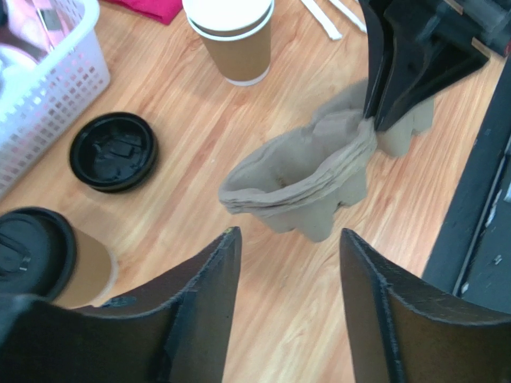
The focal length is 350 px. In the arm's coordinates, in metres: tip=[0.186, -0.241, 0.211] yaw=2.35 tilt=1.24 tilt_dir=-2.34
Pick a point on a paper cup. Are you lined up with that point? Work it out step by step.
Paper cup: at (238, 47)
Going straight down, the gripper lands at: (306, 288)
Offset right in the image: about -0.063 m
Offset up in the image: about 0.224 m
Image right, in the arm's axes = (cos(yaw), sin(yaw)) = (cos(2.35), sin(2.35)) = (-0.703, 0.711)
Image up, in the arm's axes = (-sin(yaw), cos(yaw)) = (-0.711, -0.703)
Move = offset right * image right + offset up * image up = -0.063 * (-0.703, 0.711) + 0.224 * (-0.711, -0.703) = (-0.115, -0.202) m
Target = tip + move = (0.186, -0.241) + (-0.115, -0.202) = (0.071, -0.443) m
Length of the move = sqrt((-0.115)^2 + (-0.202)^2) = 0.232 m
Lined up (within 0.02 m)? 0.232 >= 0.02, so no
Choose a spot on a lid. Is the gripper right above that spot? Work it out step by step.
Lid: at (113, 150)
Going straight down, the gripper lands at: (306, 288)
Offset right in the image: about -0.210 m
Offset up in the image: about 0.143 m
Image right, in the arm's axes = (cos(yaw), sin(yaw)) = (cos(2.35), sin(2.35)) = (-0.703, 0.711)
Image up, in the arm's axes = (-sin(yaw), cos(yaw)) = (-0.711, -0.703)
Move = offset right * image right + offset up * image up = -0.210 * (-0.703, 0.711) + 0.143 * (-0.711, -0.703) = (0.046, -0.250) m
Target = tip + move = (0.186, -0.241) + (0.046, -0.250) = (0.232, -0.491) m
Length of the move = sqrt(0.046^2 + (-0.250)^2) = 0.254 m
Lined up (within 0.02 m)? 0.254 >= 0.02, so no
